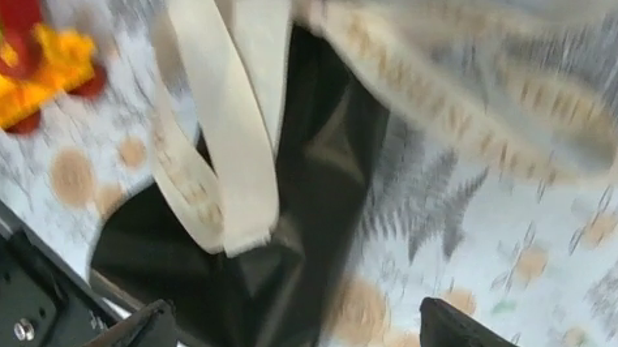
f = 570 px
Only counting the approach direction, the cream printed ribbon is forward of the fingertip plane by thirteen centimetres.
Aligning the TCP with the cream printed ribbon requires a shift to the right.
